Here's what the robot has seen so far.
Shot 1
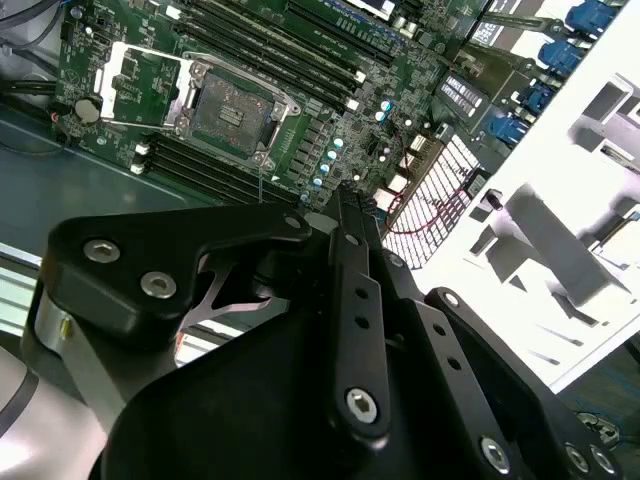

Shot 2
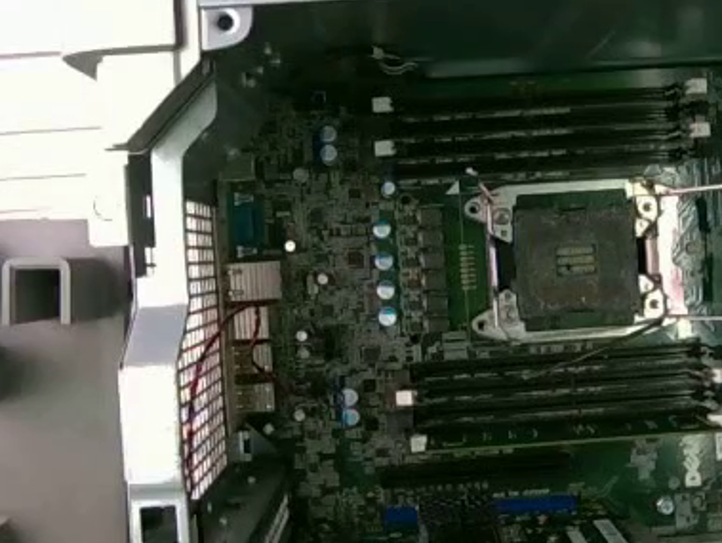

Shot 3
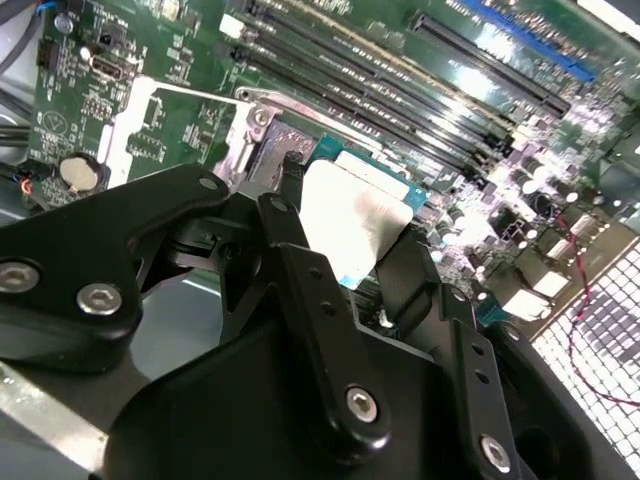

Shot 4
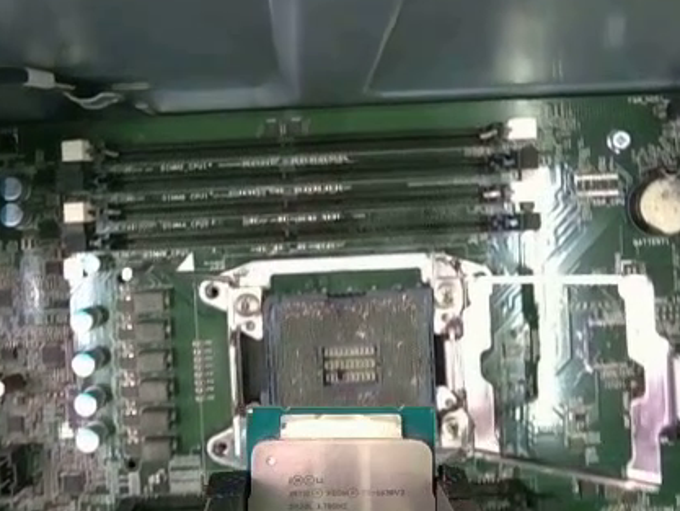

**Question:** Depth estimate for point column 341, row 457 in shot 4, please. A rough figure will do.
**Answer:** 15 cm

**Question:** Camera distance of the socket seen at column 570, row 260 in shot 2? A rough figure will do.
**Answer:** 36 cm

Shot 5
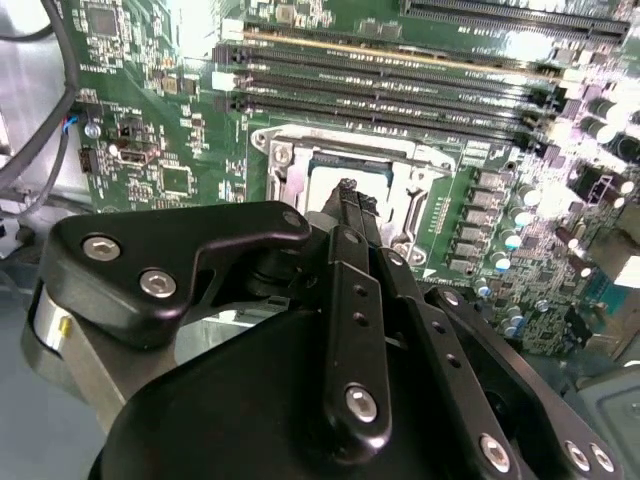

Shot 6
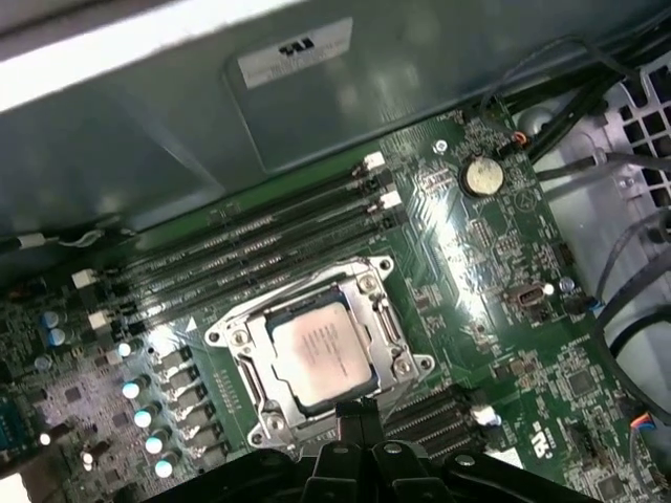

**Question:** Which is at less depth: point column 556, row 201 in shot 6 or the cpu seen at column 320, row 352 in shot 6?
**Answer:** the cpu seen at column 320, row 352 in shot 6

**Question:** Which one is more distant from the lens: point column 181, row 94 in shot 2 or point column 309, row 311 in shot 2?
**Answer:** point column 309, row 311 in shot 2

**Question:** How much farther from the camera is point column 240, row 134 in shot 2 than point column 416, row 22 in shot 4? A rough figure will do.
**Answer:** 14 cm

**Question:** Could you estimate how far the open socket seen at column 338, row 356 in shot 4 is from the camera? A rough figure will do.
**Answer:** 23 cm

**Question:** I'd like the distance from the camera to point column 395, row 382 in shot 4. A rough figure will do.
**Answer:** 23 cm

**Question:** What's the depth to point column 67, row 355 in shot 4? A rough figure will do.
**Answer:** 22 cm

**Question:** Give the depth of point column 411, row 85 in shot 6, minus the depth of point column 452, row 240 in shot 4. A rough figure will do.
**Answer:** -6 cm

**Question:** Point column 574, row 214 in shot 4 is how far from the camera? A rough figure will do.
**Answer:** 23 cm

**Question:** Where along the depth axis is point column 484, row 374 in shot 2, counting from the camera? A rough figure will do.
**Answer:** 36 cm

